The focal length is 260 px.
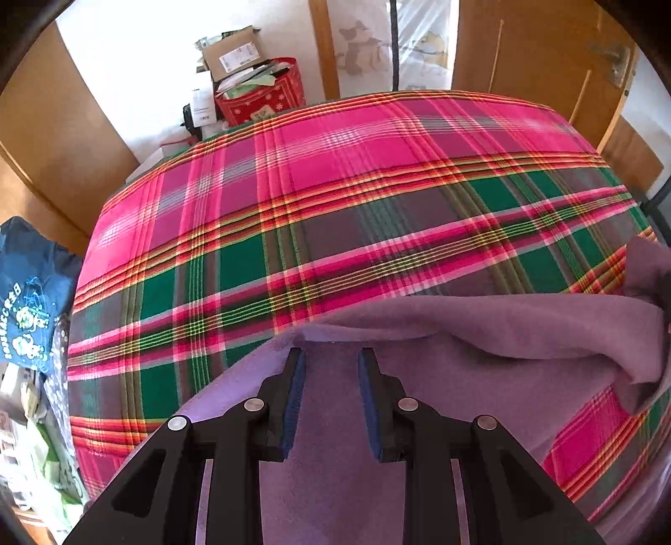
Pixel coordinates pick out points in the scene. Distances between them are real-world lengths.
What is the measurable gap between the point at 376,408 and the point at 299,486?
7.2 centimetres

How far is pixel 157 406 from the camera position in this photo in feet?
0.44

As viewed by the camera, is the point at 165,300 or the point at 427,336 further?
the point at 165,300

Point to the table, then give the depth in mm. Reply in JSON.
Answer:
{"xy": [336, 176], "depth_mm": 195}

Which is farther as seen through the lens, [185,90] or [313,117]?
[185,90]

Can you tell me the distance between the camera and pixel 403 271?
15.5cm

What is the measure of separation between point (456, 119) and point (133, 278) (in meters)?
0.37

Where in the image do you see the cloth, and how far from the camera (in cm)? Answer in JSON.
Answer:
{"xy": [482, 331], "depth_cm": 11.5}

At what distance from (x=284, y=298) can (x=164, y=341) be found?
0.316ft

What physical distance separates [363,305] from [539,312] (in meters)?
0.10

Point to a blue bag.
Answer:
(27,294)

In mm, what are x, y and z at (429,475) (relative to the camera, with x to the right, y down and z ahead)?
(24, 46, 49)

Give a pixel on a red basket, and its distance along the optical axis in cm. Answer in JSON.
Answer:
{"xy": [260, 99], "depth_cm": 65.8}

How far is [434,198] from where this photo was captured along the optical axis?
0.18m

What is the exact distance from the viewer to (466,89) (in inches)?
40.35

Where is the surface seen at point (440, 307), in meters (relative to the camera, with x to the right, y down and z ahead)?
(0.055, 0.010, 0.126)

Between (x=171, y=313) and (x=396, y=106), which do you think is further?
(x=396, y=106)

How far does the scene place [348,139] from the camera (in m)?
0.21

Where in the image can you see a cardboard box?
(233,53)

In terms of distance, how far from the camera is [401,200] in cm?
17.9

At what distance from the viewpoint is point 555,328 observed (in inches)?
3.99

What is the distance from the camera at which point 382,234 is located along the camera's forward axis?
6.61 inches
